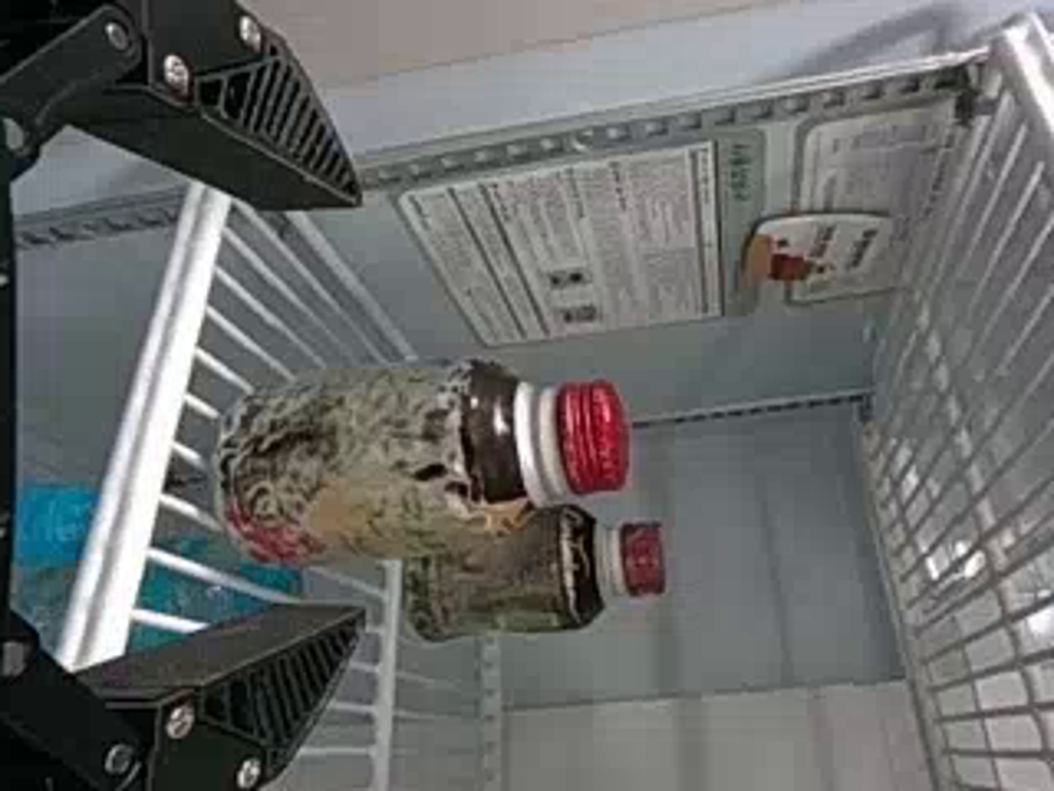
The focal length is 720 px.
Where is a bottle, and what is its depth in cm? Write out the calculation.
Pixel: (387, 463)
Endpoints: (216, 476), (626, 442)
Apparent size = √((626 − 216)² + (476 − 442)²) = 411 px
Physical size ≈ 13.0 cm
Distance = focal length × physical size / apparent size = 720 × 13.0 / 411 = 22.8 cm
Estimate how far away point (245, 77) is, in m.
0.126
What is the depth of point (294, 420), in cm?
22.6
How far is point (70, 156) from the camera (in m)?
0.283
